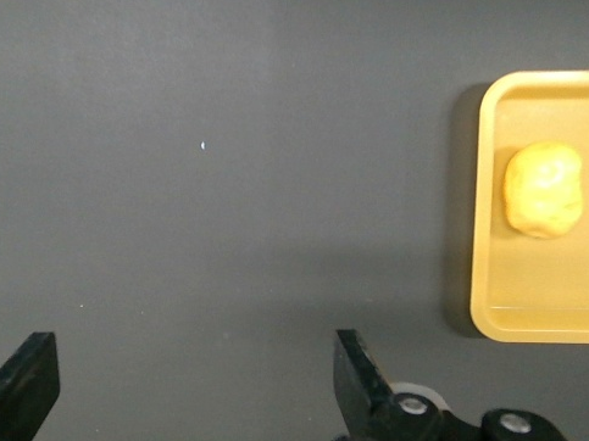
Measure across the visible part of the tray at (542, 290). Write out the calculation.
Actual span ~ 26.6 cm
Edges: (542, 72), (542, 341)
Span in pixels = 341 - 72 = 269 px
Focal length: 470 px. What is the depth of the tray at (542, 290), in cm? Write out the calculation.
Depth = focal length * actual span / span in pixels = 470 * 26.6 / 269 = 46.5 cm
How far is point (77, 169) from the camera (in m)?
0.501
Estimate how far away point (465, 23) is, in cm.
46.6
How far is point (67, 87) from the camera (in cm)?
49.2
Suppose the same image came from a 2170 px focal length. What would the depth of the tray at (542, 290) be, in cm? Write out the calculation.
Depth = focal length * actual span / span in pixels = 2170 * 26.6 / 269 = 214.6 cm
